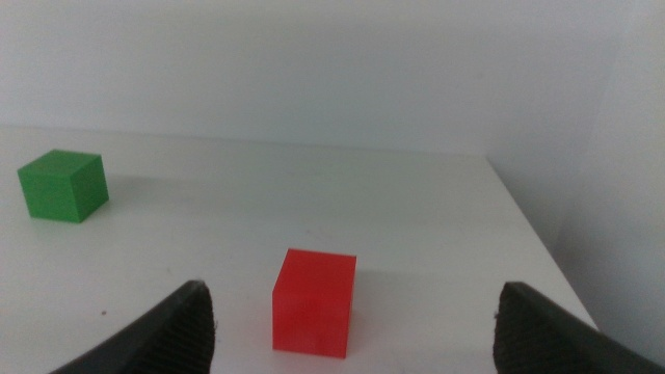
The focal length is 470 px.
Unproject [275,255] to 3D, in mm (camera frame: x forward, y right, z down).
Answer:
(416, -50, 61)

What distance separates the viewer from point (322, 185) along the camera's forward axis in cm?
53.8

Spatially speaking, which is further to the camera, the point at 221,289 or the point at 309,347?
the point at 221,289

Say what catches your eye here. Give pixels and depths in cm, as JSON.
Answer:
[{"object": "red cube", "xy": [315, 301], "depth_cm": 29.9}, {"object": "green cube", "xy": [63, 186], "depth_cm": 42.9}]

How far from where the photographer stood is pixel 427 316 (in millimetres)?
366

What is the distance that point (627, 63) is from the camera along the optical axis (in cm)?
57.7

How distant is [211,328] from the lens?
4.45 inches

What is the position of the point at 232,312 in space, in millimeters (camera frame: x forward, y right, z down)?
(348, -74, 93)

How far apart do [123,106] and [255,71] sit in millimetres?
192

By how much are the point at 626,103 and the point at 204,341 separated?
0.624 m

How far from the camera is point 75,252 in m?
0.390

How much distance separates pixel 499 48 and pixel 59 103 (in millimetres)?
585

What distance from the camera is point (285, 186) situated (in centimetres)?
52.6

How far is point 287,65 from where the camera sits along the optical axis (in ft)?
1.994

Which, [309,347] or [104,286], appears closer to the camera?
[309,347]

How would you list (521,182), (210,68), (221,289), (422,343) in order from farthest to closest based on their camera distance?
(521,182)
(210,68)
(221,289)
(422,343)

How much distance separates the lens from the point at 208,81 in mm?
623

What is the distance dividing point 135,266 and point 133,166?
184 mm
